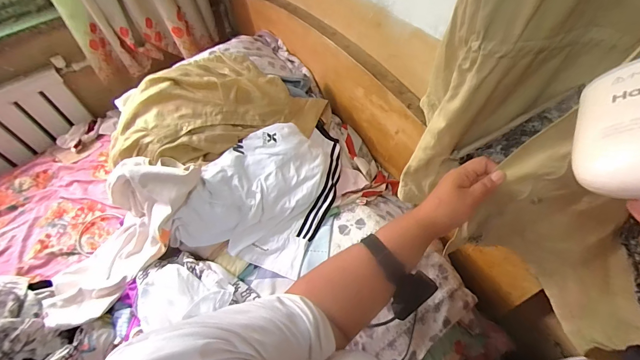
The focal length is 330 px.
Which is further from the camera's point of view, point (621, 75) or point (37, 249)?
point (37, 249)

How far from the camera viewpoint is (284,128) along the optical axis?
84.6cm

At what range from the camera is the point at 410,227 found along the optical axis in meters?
0.431

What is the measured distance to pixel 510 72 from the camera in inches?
15.45

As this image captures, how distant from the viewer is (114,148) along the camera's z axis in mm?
821

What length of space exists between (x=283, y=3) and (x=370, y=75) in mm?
419

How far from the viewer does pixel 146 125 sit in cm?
77.7

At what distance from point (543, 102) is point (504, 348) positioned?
0.715 metres

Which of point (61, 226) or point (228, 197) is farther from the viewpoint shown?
point (61, 226)

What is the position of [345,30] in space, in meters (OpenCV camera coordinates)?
(0.067, -0.385, 0.845)

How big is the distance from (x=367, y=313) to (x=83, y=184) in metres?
1.071

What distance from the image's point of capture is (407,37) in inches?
27.05

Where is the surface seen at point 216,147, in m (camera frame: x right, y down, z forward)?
(-0.253, -0.078, 0.798)

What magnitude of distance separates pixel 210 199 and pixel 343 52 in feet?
1.608

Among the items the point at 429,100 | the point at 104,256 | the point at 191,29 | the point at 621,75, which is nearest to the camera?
the point at 621,75

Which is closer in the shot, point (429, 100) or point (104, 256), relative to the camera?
point (429, 100)

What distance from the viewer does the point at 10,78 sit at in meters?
0.857

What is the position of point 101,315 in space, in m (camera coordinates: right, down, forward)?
(-0.538, 0.333, 0.807)

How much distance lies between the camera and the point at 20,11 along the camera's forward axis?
0.517m

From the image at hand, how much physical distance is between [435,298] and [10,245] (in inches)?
44.47

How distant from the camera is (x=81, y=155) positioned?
1.126 meters

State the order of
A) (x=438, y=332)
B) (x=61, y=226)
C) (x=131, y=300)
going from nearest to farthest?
(x=438, y=332)
(x=131, y=300)
(x=61, y=226)

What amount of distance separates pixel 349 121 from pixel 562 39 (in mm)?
664
